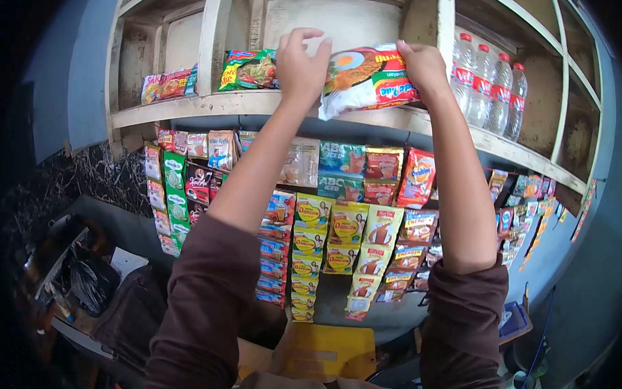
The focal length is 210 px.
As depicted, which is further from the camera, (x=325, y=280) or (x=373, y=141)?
(x=325, y=280)

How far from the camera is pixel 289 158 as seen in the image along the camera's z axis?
485 millimetres

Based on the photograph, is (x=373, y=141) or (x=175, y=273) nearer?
(x=175, y=273)

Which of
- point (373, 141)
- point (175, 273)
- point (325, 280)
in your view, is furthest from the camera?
point (325, 280)

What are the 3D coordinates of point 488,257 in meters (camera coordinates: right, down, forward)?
(0.194, 0.069, 0.163)

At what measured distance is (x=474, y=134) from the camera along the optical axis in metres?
0.279

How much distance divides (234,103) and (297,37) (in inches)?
6.09

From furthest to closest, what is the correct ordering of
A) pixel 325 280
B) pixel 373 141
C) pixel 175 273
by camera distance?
pixel 325 280 → pixel 373 141 → pixel 175 273

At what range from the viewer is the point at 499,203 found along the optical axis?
479mm

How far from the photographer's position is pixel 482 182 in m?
0.174

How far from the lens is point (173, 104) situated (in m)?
0.325

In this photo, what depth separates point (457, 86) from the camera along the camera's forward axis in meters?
0.343

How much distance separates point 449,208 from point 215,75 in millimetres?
414

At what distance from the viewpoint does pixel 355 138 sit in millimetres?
626

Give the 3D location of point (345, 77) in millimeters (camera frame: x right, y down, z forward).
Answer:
(42, -152, 243)

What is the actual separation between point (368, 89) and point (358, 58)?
0.054 meters

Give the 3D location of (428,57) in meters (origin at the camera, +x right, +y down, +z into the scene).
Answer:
(0.135, -0.164, 0.181)

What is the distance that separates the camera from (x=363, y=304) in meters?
0.705

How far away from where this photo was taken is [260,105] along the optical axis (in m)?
0.318

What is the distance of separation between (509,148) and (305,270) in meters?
0.648

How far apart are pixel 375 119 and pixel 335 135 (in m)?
0.320

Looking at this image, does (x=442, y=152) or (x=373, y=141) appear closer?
(x=442, y=152)

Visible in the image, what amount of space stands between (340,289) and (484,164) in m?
0.884
